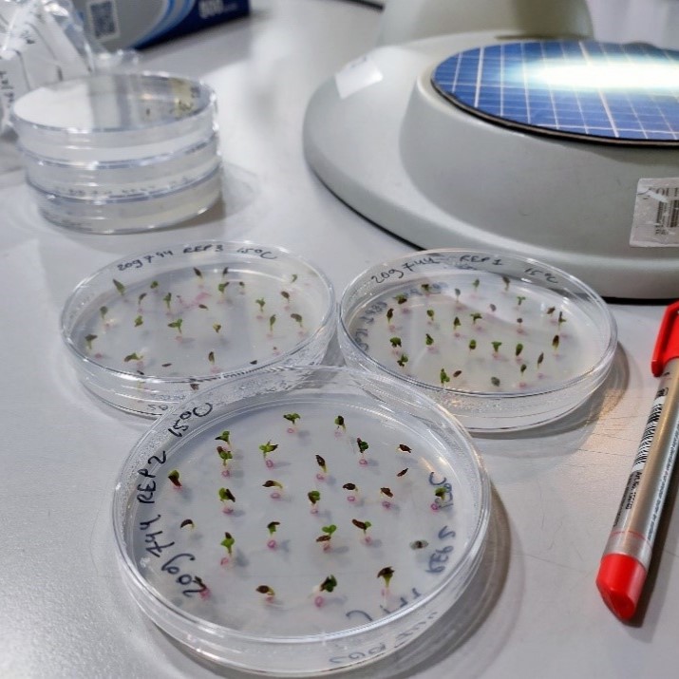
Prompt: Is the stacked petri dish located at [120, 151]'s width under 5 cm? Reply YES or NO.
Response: NO

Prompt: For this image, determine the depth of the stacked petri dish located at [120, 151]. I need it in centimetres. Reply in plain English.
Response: The picture puts the stacked petri dish located at [120, 151] at a depth of 50.5 cm.

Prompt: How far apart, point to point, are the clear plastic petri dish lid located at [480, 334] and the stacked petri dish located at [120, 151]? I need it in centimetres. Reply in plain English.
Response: A string stretched from the clear plastic petri dish lid located at [480, 334] to the stacked petri dish located at [120, 151] would measure 17.1 cm.

